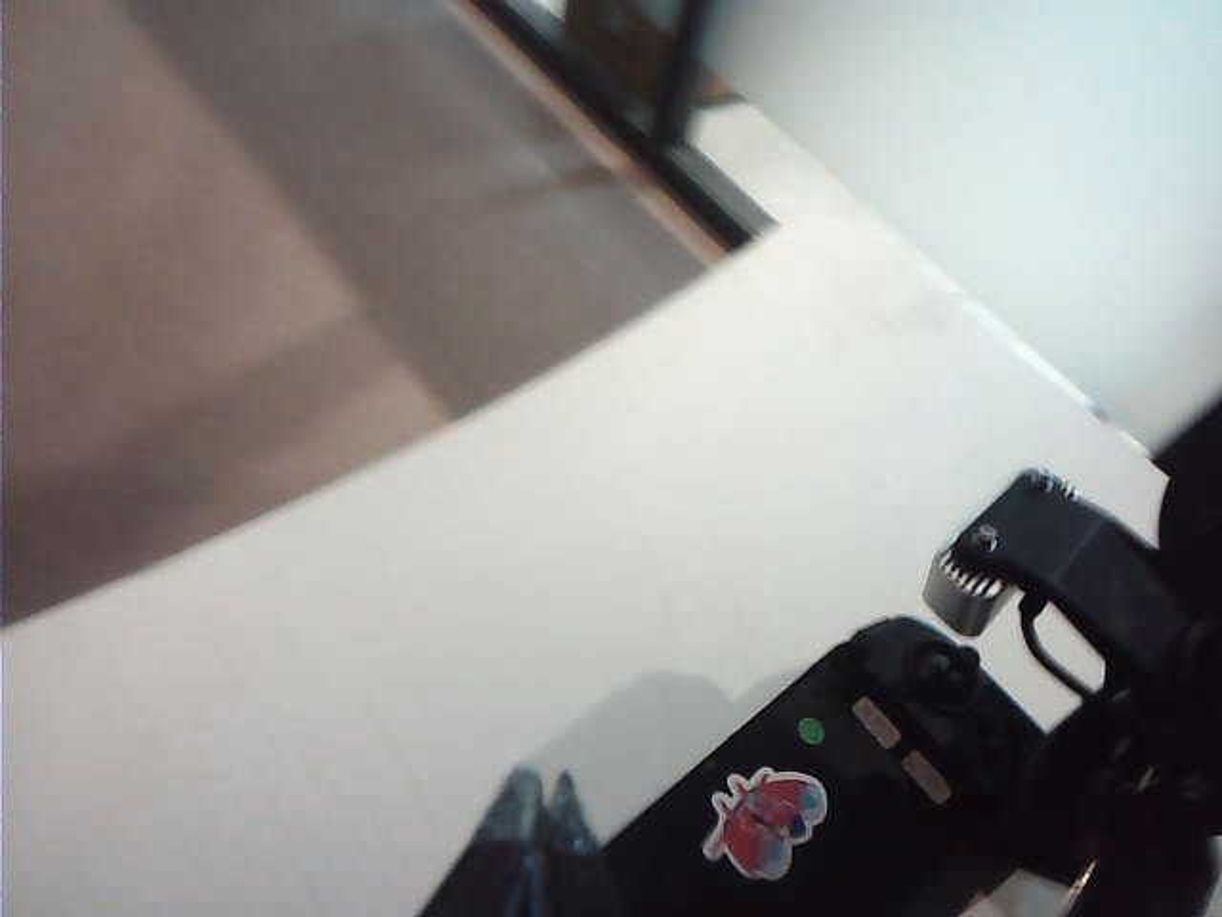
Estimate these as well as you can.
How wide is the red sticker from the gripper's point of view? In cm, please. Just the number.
3.4

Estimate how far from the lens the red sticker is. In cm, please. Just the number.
29.9

